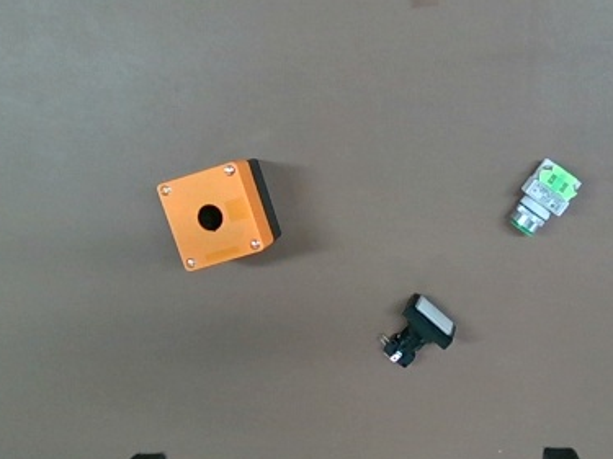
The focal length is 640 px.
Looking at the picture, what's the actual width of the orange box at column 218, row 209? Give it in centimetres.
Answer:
My estimate is 8.4 cm.
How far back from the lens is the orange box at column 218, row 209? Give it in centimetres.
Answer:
Its depth is about 53.2 cm.
